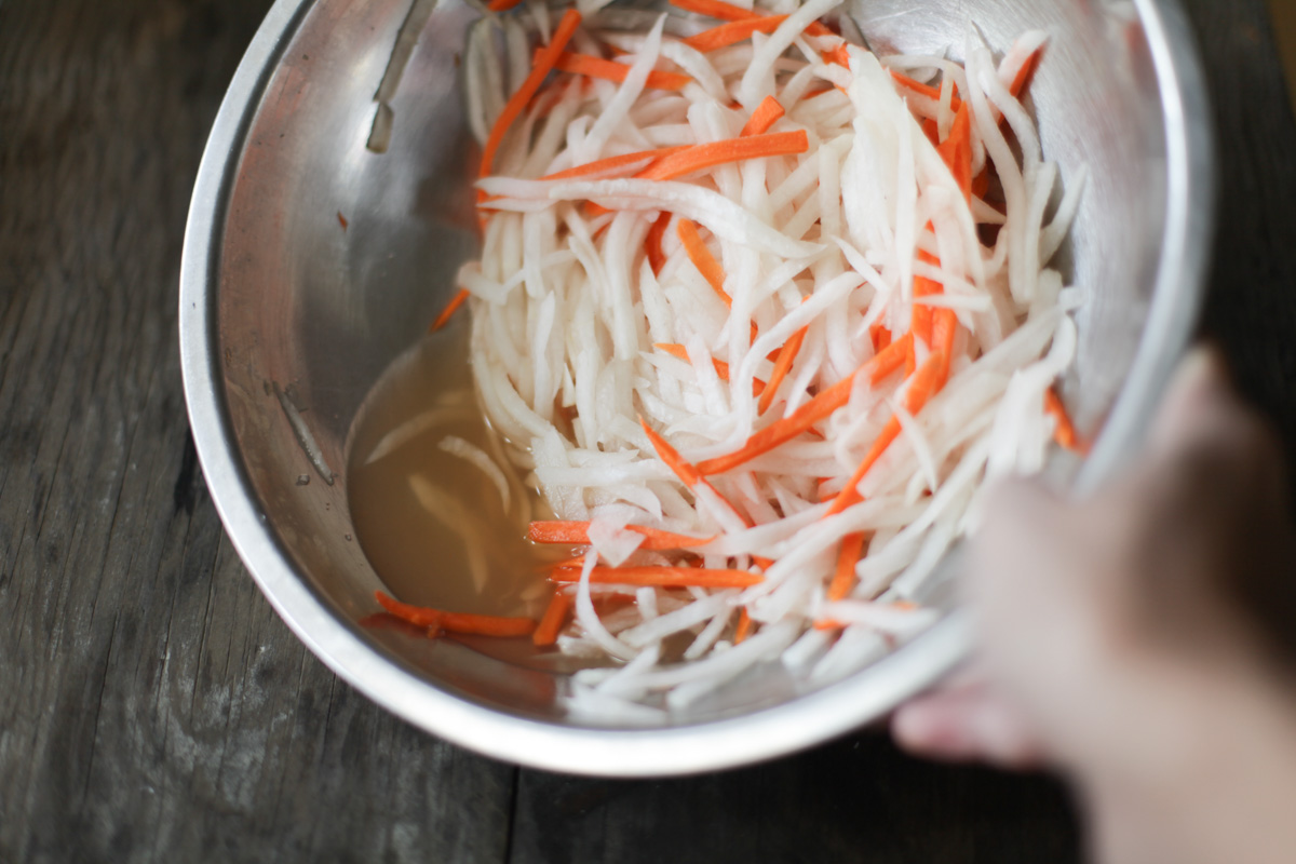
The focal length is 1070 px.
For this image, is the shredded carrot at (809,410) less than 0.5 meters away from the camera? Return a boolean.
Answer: true
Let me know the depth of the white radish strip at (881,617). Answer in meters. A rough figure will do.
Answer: 0.25
